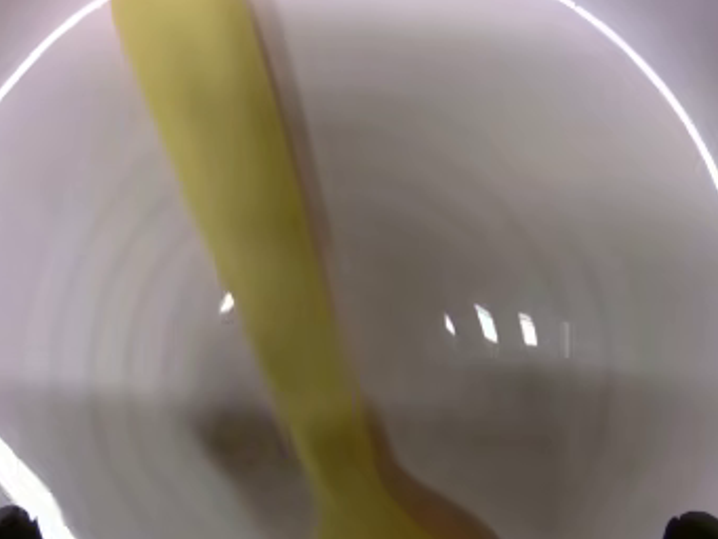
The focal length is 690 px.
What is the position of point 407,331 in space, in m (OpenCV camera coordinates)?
(0.009, 0.012, 0.127)

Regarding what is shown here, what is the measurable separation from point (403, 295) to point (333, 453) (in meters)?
0.032

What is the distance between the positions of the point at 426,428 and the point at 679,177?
0.064m

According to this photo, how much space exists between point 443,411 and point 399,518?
22 millimetres

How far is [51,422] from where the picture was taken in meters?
0.127

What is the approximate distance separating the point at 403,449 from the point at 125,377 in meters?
0.054

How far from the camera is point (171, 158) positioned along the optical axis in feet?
0.411

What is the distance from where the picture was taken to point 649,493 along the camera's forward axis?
12.6cm

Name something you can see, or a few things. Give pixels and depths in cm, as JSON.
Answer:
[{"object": "yellow spoon", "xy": [283, 331], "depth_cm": 12.7}, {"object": "plate", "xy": [630, 236], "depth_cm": 12.5}]

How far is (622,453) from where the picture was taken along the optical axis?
0.414ft

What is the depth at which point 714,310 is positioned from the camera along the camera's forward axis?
0.123m

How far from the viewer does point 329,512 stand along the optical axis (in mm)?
127

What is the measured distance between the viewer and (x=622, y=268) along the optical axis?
0.125 meters

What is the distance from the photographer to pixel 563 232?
4.95 inches

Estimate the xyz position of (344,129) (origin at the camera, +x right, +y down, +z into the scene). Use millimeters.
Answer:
(-3, -25, 126)
